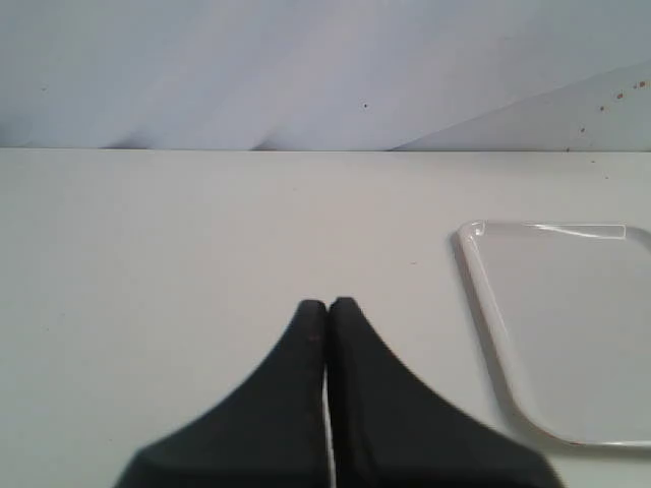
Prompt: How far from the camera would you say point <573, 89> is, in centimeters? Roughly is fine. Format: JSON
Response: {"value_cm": 65}

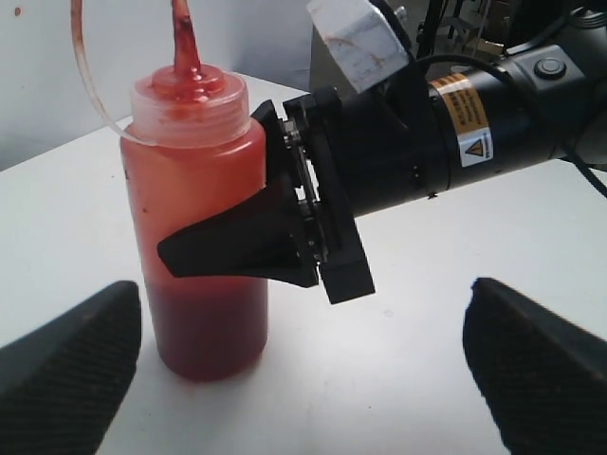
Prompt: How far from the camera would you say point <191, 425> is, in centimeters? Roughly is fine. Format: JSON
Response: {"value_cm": 26}

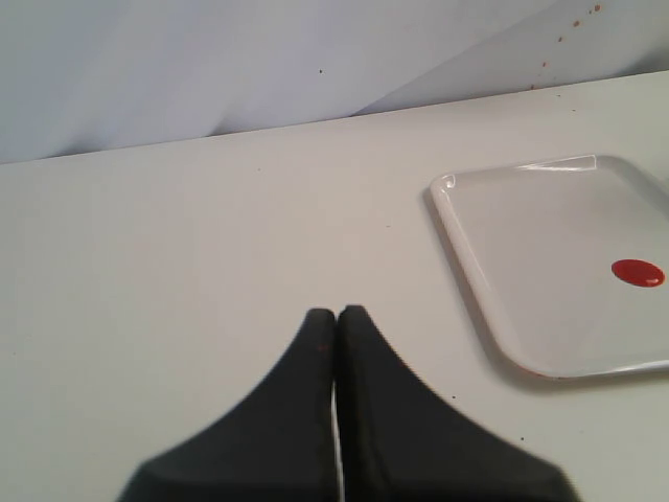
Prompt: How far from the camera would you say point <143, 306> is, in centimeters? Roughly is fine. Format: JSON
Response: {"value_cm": 42}

